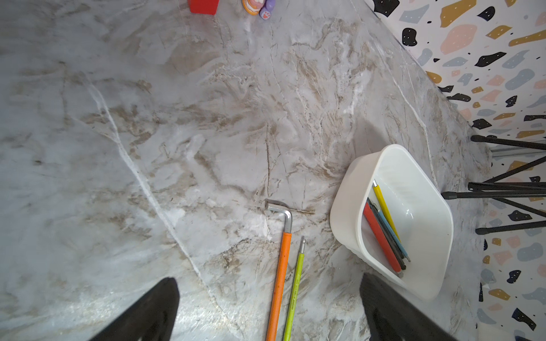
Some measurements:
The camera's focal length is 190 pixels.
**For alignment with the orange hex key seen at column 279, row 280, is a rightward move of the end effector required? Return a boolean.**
true

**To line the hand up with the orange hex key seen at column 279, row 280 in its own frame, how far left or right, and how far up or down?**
right by 1.3 cm, down by 13.3 cm

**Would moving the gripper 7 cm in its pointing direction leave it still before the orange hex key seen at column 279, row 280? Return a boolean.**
true

